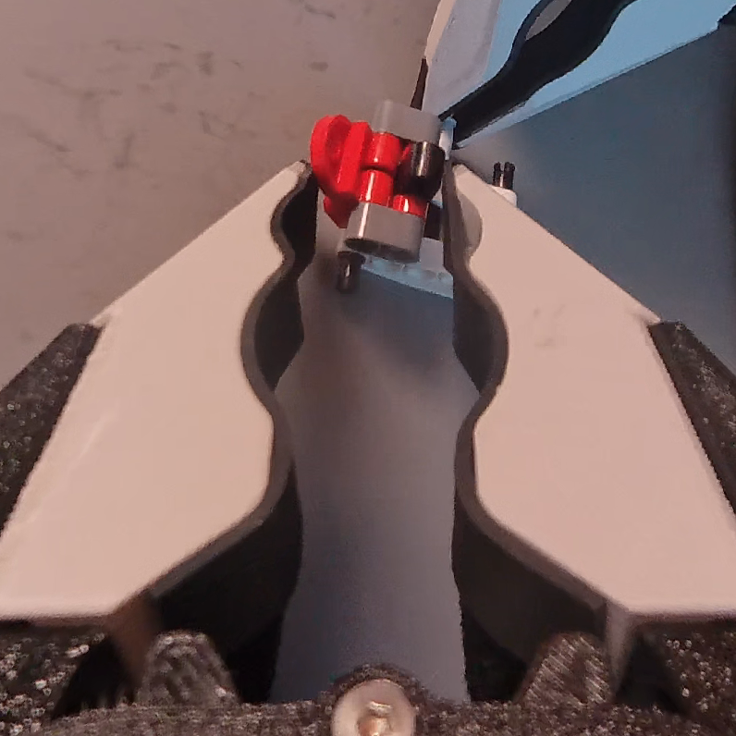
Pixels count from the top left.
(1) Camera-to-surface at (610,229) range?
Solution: Depth: 0.212 meters.
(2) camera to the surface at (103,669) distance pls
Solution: Somewhere near 0.066 meters.
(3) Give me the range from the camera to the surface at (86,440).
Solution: About 0.082 meters from the camera.
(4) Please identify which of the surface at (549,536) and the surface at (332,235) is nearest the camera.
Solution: The surface at (549,536) is in front.
